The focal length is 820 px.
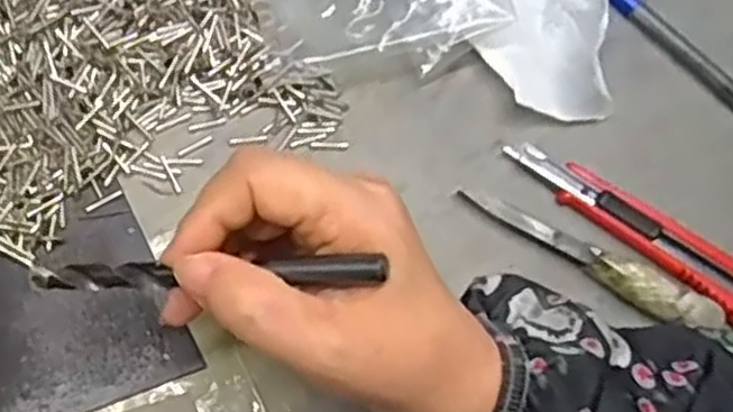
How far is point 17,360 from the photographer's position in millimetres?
309

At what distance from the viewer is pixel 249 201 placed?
0.243 metres

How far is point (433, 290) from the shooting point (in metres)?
0.260

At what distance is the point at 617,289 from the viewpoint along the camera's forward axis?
1.218 feet

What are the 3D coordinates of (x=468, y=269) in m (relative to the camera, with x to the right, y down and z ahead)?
(0.042, 0.029, 0.371)

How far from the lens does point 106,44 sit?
0.351 metres

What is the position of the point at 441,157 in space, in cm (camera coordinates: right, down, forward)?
(3.1, -2.0, 38.3)

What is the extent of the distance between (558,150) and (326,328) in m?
0.189

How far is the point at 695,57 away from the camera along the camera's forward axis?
1.378 feet

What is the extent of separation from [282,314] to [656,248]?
206mm

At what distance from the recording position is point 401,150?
1.246 feet

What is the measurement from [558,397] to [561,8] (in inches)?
8.17

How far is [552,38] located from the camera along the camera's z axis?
409mm

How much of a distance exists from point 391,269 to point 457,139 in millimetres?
150

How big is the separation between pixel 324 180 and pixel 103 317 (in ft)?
0.441

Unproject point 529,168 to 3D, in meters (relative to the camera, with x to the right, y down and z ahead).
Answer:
(0.069, -0.014, 0.387)

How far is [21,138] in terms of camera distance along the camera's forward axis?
33.5 centimetres
